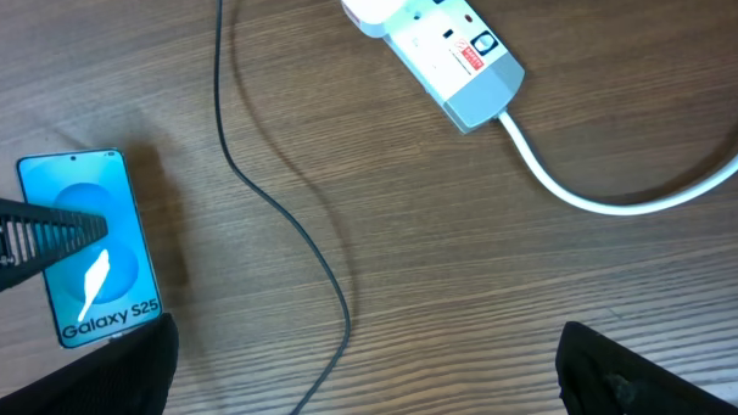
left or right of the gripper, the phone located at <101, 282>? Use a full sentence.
Relative to the end effector, the phone located at <101, 282> falls on the left.
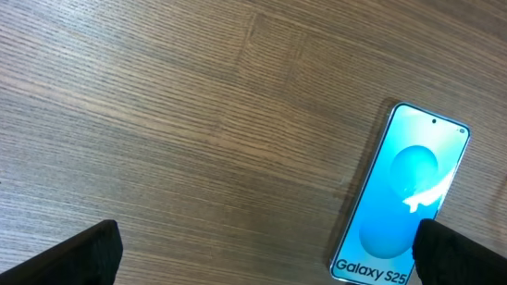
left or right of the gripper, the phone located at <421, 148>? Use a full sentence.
Relative to the end effector, the phone located at <421, 148> falls on the right.
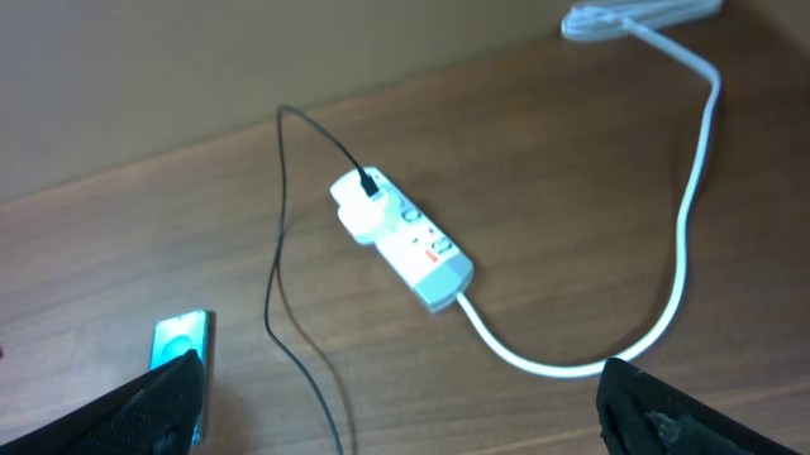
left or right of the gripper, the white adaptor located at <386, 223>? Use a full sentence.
Relative to the end effector, the white adaptor located at <386, 223> falls on the left.
